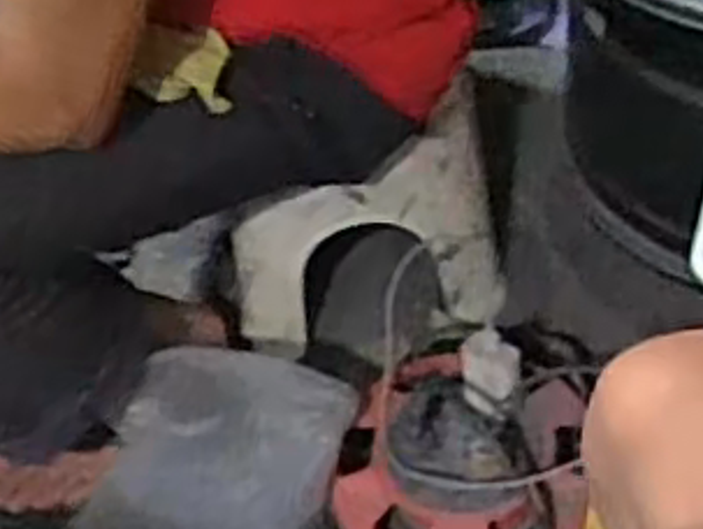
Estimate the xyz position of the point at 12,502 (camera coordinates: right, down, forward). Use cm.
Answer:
(-27.3, 19.1, 109.5)

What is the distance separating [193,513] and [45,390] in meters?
0.143

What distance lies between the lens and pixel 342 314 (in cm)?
114.7

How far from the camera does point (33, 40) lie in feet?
2.504

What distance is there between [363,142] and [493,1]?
0.507 m

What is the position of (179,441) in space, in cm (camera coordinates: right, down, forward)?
(-12.7, 13.2, 100.1)

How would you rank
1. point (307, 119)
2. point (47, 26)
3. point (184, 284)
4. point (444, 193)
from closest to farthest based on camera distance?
1. point (47, 26)
2. point (307, 119)
3. point (444, 193)
4. point (184, 284)

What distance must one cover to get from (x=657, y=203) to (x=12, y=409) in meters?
0.562

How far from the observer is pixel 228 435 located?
98.2cm

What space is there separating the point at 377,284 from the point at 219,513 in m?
0.262

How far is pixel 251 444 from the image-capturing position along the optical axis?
0.972 meters

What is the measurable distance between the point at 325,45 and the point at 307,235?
0.744 ft

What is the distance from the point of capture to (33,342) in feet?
2.907

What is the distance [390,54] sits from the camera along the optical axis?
3.089 feet

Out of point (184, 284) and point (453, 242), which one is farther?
point (184, 284)

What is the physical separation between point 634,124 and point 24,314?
53.6 centimetres

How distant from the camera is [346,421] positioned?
3.163 ft

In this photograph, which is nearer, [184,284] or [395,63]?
[395,63]

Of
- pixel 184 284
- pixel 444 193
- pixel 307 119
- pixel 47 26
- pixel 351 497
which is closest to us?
pixel 47 26

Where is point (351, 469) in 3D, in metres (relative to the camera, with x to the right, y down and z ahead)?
(0.000, 0.158, 1.029)

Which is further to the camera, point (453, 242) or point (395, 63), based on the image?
point (453, 242)

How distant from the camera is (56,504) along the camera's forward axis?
109.7 centimetres

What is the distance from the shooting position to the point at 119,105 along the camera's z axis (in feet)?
2.681
